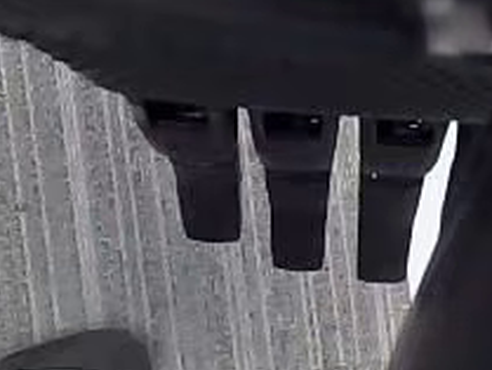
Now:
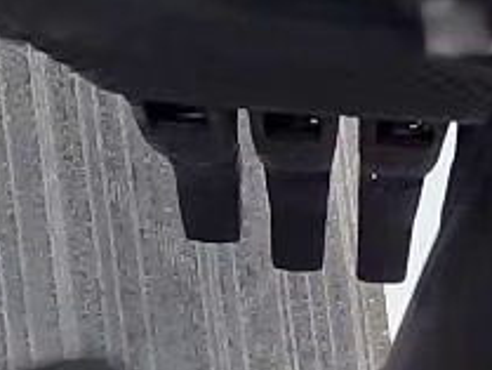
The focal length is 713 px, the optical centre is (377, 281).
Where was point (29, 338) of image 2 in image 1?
[54, 307]
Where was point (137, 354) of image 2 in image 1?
[159, 325]
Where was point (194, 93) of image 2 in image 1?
on the gripper
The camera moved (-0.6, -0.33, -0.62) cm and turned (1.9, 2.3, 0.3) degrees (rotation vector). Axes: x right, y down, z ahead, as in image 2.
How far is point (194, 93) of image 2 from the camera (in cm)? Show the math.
Match in image 1: it moves with the camera, so can't triangulate
Depth ~ 8.0 cm
